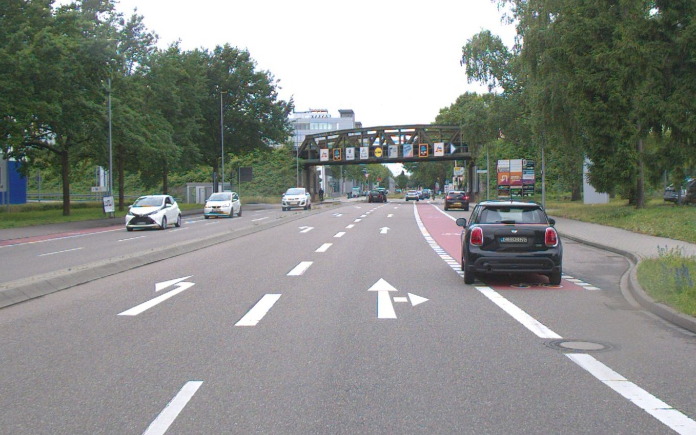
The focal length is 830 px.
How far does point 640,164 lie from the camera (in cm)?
3547

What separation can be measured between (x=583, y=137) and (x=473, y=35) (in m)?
32.3

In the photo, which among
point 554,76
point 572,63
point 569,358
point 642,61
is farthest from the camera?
point 554,76

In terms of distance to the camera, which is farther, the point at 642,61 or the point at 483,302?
the point at 642,61

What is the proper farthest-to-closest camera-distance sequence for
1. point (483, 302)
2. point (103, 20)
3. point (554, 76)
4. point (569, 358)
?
1. point (103, 20)
2. point (554, 76)
3. point (483, 302)
4. point (569, 358)

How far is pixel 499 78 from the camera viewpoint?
209ft

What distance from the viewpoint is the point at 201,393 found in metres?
6.27

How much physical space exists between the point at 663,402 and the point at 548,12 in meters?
37.0

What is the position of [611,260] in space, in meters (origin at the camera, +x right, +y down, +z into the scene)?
(6.13, 0.95, 19.07)

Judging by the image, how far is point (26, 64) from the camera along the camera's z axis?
127 feet

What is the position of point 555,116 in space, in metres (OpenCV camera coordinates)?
(10.72, -5.00, 42.22)

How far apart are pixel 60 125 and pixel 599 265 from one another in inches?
1470

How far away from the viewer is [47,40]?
39.3m

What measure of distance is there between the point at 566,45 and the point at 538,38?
262cm

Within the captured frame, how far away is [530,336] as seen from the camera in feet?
29.2

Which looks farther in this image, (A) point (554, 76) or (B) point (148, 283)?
(A) point (554, 76)

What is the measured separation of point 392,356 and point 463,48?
58841mm

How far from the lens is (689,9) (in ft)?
89.8

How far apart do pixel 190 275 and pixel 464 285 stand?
16.3 feet

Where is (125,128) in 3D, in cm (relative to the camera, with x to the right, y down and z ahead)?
(-1376, -528, 5171)

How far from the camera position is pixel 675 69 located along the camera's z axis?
28.6 m

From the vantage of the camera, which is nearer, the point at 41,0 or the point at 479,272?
the point at 479,272

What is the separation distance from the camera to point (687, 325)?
9895 millimetres
